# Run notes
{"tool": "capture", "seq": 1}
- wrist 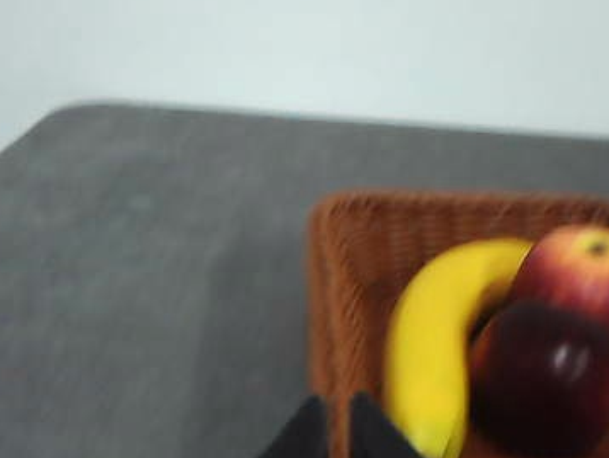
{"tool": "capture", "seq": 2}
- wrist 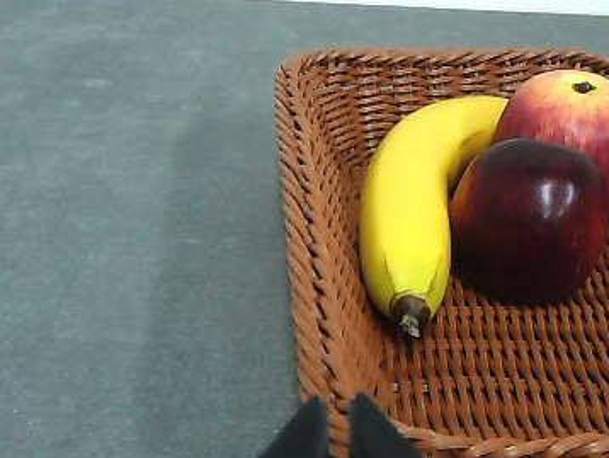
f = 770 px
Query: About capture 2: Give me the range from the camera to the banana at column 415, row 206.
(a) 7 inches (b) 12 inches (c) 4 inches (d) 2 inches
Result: (b) 12 inches
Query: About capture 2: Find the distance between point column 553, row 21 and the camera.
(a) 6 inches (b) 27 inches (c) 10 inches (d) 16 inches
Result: (b) 27 inches
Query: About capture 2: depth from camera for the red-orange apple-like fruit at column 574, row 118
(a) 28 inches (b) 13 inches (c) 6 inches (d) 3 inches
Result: (b) 13 inches
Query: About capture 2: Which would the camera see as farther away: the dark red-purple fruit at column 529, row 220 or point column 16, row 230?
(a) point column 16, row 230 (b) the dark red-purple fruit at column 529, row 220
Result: (a) point column 16, row 230
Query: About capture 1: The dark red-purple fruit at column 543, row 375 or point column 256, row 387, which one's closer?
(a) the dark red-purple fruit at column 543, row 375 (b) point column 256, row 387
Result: (a) the dark red-purple fruit at column 543, row 375
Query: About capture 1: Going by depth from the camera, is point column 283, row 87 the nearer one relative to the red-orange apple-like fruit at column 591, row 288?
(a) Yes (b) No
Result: (b) No
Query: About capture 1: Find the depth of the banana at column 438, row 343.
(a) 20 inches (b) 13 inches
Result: (b) 13 inches
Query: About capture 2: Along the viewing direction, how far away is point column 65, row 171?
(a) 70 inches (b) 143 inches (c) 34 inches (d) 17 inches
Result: (d) 17 inches
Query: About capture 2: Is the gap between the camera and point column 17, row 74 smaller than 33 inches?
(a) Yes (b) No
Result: (a) Yes
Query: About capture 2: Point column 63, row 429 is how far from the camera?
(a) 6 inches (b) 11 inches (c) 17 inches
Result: (b) 11 inches
